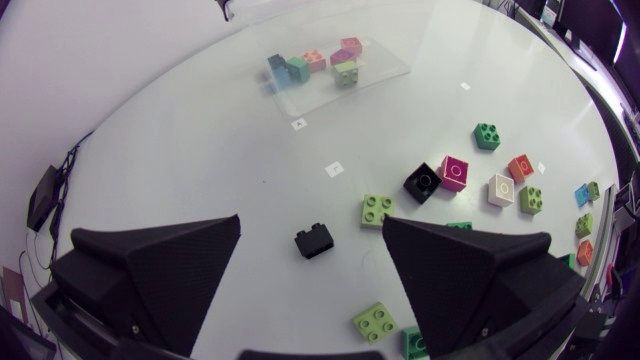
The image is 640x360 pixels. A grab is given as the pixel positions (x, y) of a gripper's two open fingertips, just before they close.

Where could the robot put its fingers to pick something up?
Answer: [[350, 336], [397, 306]]

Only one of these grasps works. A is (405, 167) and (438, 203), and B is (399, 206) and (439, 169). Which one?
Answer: A

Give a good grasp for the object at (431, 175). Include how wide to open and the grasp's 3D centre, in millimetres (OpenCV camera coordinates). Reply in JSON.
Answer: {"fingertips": [[413, 155], [428, 221]], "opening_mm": 82, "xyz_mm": [124, 27, 233]}

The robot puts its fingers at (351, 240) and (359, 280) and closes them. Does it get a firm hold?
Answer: No

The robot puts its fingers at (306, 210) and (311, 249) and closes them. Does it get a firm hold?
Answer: No

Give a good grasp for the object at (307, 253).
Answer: [[305, 223], [326, 262]]

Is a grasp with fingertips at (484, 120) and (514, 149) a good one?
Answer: No

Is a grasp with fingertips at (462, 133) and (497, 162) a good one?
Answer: No

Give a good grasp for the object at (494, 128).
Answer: [[461, 123], [507, 154]]

